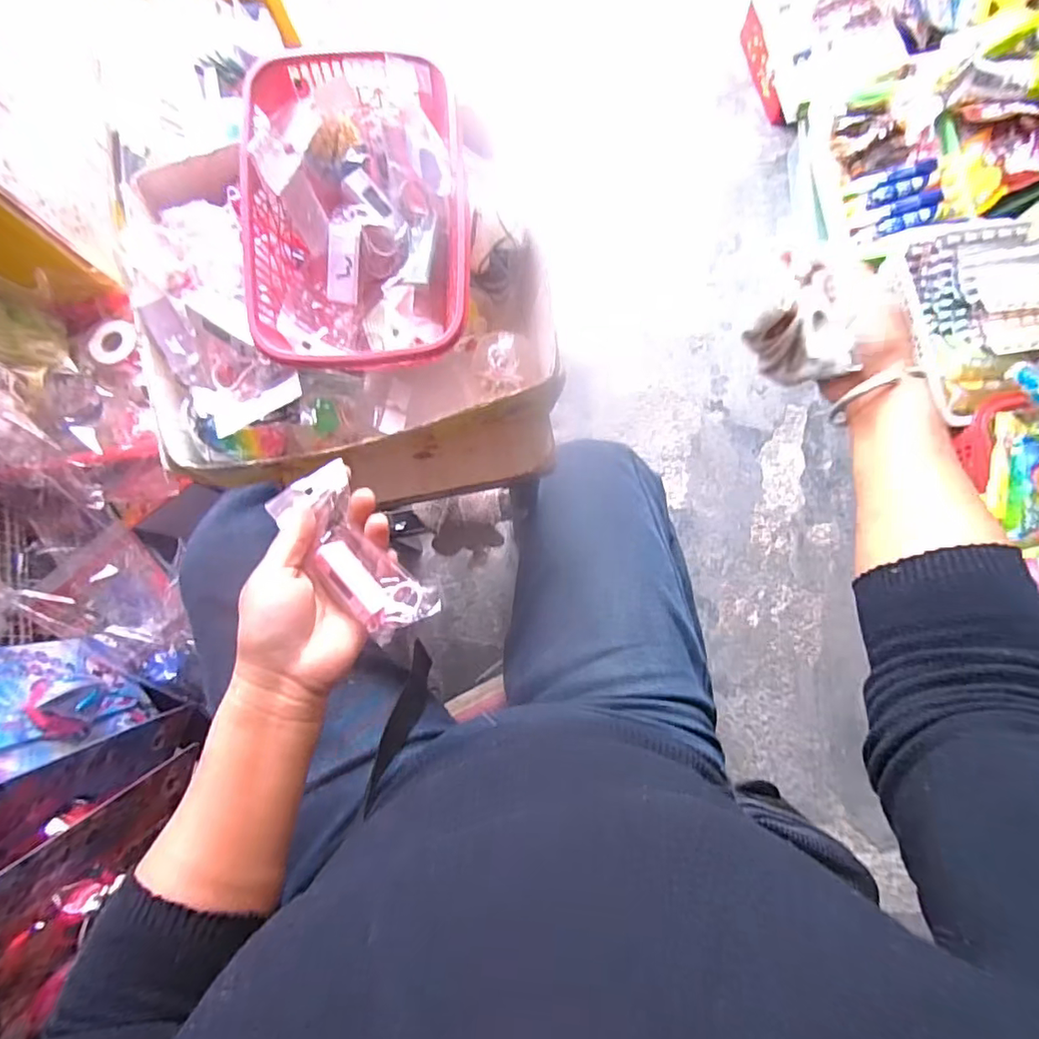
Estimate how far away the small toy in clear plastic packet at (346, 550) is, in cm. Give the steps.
Opposite edges: (301, 478), (408, 626)
True size ≈ 11.9 cm
Size in the image = √((408 − 301)² + (626 − 478)²) = 183 px
Focal length ≈ 560 px
Distance from the camera = focal length × true size ÷ size in the image = 560 × 11.9 ÷ 183 = 36.4 cm
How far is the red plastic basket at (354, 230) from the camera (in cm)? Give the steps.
Opposite edges: (354, 52), (354, 370)
True size ≈ 22.9 cm
Size in the image = 370 − 52 = 318 px
Distance from the camera = focal length × true size ÷ size in the image = 560 × 22.9 ÷ 318 = 40.3 cm
